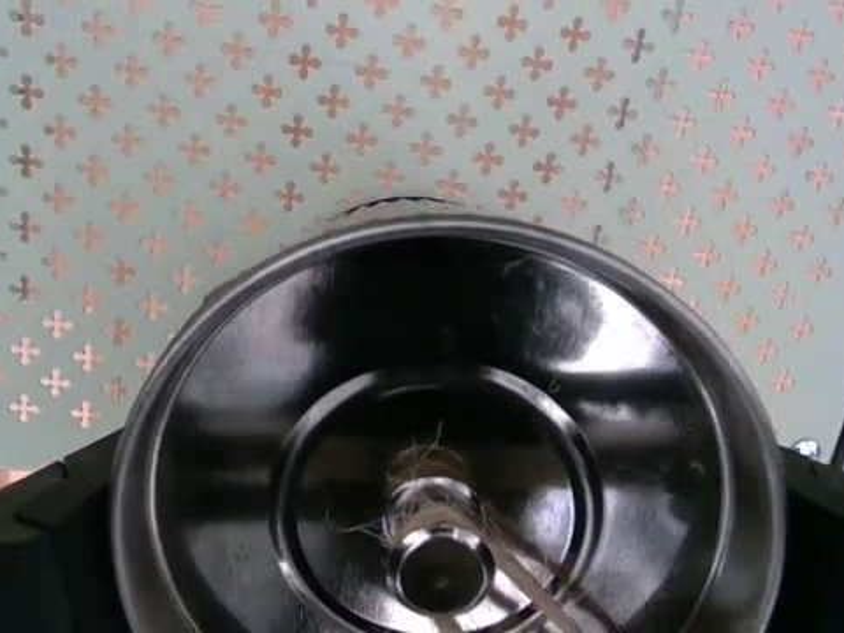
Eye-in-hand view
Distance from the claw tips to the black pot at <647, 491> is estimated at forty-four millimetres.
